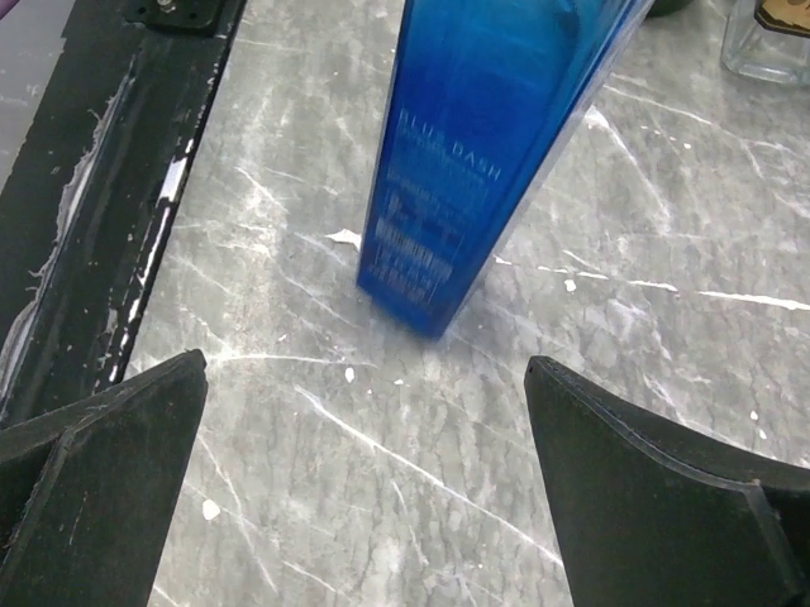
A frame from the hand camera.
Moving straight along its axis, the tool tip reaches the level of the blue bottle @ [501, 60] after 2.9 inches.
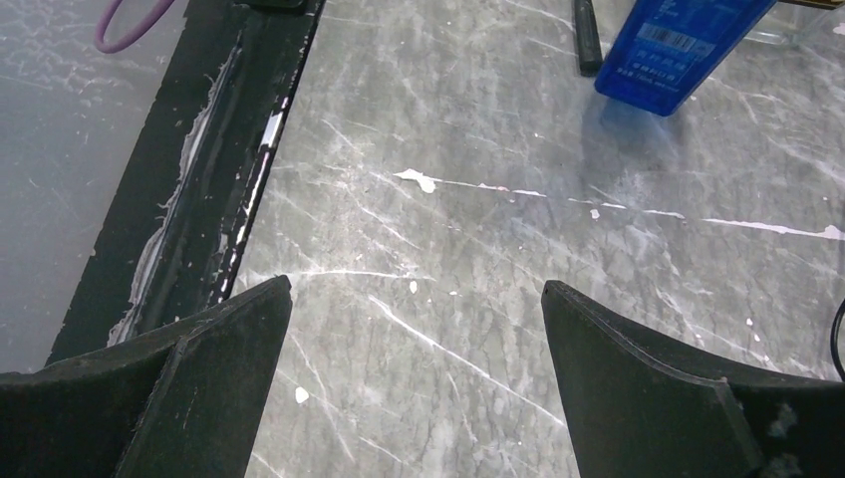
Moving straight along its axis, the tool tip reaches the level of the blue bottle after 7.2 inches.
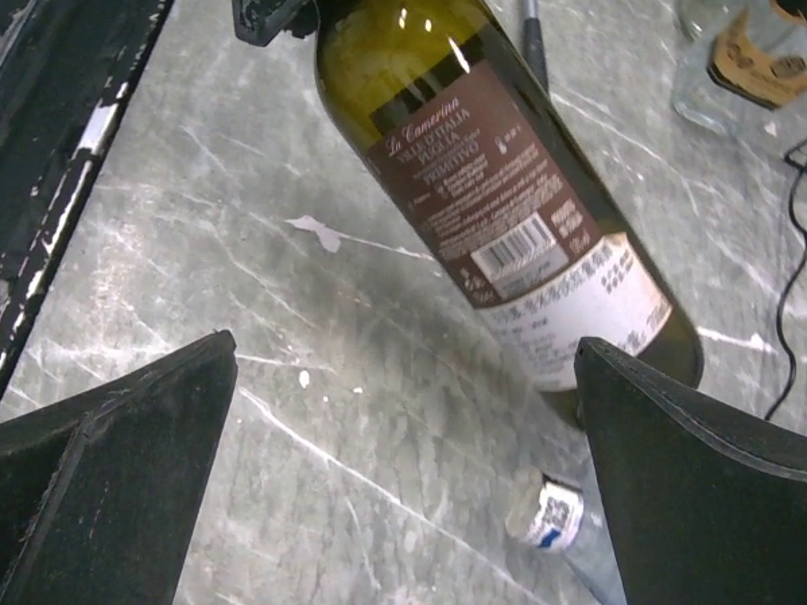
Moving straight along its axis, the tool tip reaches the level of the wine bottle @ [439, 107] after 3.6 inches.
